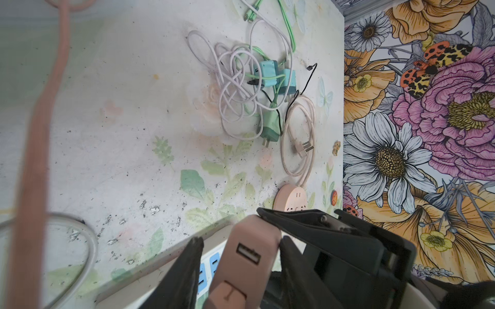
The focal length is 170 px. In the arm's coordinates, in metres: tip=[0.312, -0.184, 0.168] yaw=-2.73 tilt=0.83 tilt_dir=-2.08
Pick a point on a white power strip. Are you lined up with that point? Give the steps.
White power strip: pixel (129, 297)
Spot straight below the gripper: (239, 248)
Error right in the image ≈ -0.029 m
Error up in the image ≈ -0.093 m
Image right, in the arm's axes = (cos(yaw), sin(yaw)) = (cos(-2.73), sin(-2.73)) = (-0.916, -0.400)
Image up, in the arm's axes = (-sin(yaw), cos(yaw)) = (0.400, -0.916)
Move = error right × image right + error up × image up = -0.029 × (-0.916, -0.400) + (-0.093) × (0.400, -0.916) = (-0.011, 0.097) m
New position = tip + move = (0.312, -0.184) + (-0.011, 0.097) = (0.301, -0.087) m
Distance to move = √((-0.011)² + 0.097²) = 0.098 m
Lined up (within 0.02 m)? 0.098 ≥ 0.02, so no
